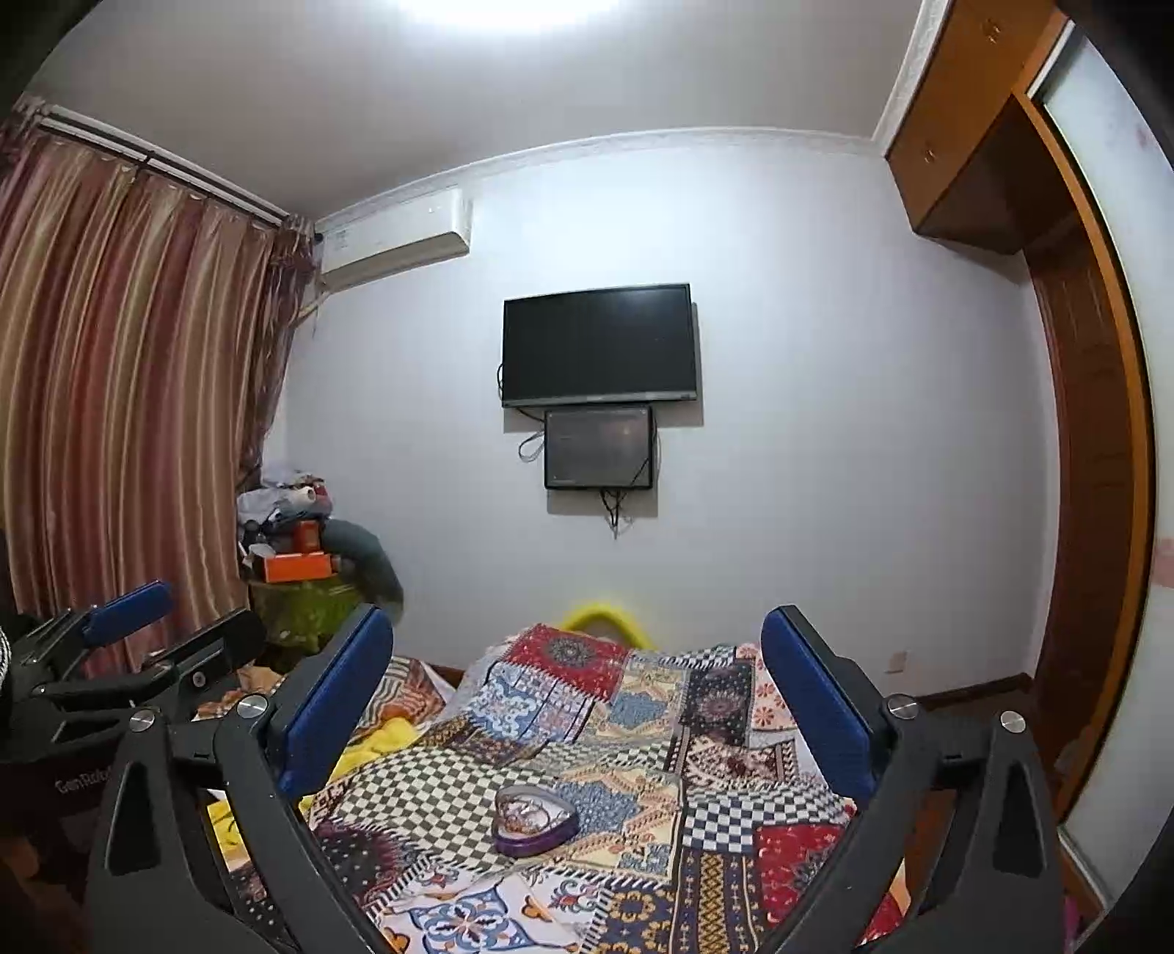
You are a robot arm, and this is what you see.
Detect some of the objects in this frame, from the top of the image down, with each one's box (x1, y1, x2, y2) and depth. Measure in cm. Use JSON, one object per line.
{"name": "white air conditioner", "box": [321, 188, 471, 291], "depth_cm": 170.1}
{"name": "black flat-screen television", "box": [501, 284, 698, 407], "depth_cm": 155.8}
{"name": "black flat-screen television", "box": [544, 404, 655, 490], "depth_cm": 159.3}
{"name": "orange box", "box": [263, 551, 332, 583], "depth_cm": 152.7}
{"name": "yellow curved object", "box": [559, 602, 657, 650], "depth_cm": 162.1}
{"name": "purple heart-shaped box", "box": [493, 784, 579, 858], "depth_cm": 40.5}

